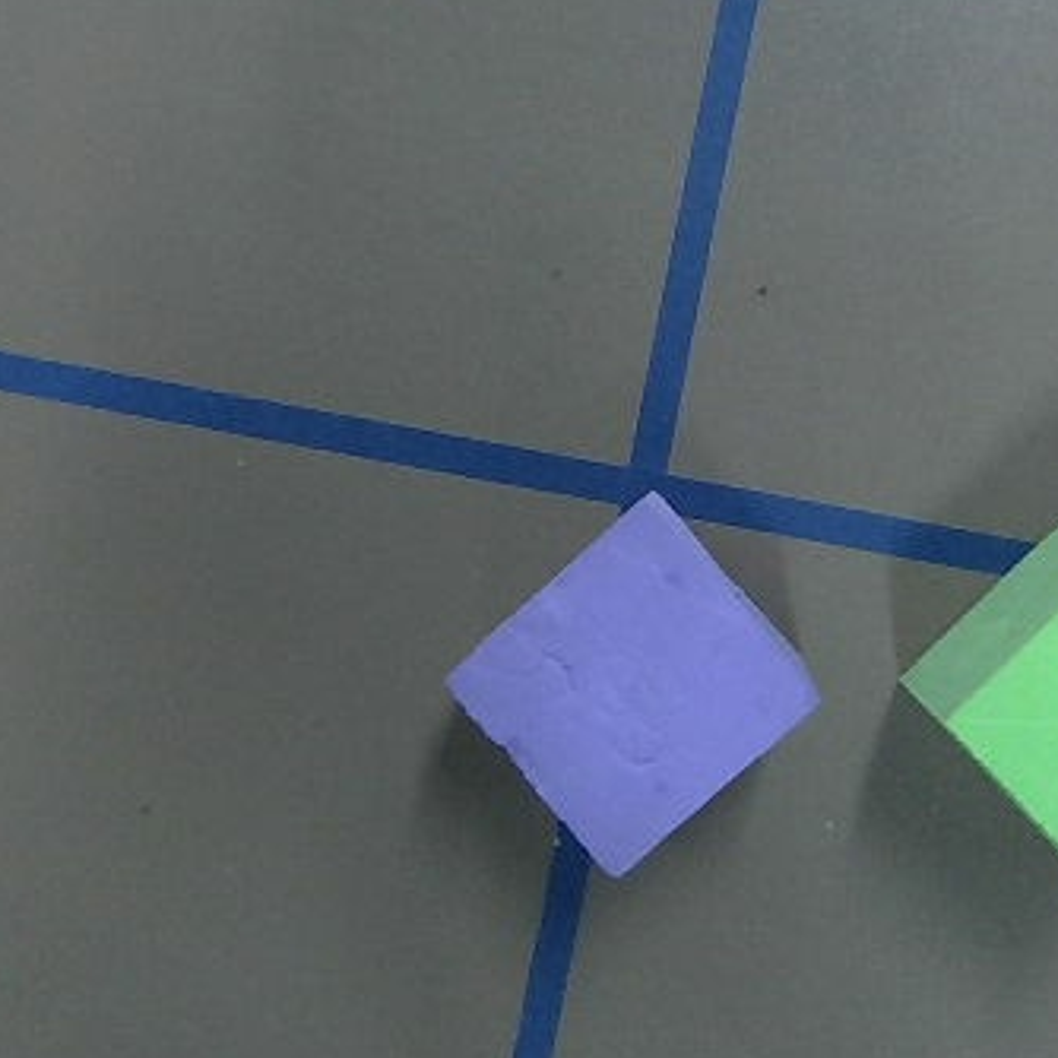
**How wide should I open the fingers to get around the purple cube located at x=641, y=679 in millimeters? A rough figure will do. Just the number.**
61

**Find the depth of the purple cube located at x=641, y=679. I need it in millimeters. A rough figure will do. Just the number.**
320

